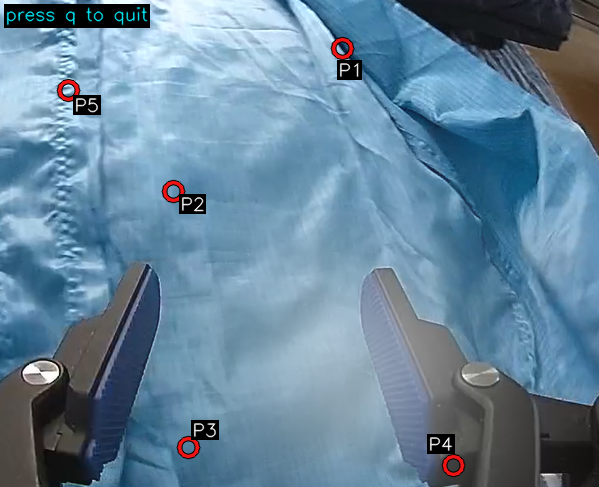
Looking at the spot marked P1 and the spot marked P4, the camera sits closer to the spot marked P4.
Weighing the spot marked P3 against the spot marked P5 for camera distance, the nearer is the spot marked P3.
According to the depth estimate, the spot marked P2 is 11.4 in from the camera.
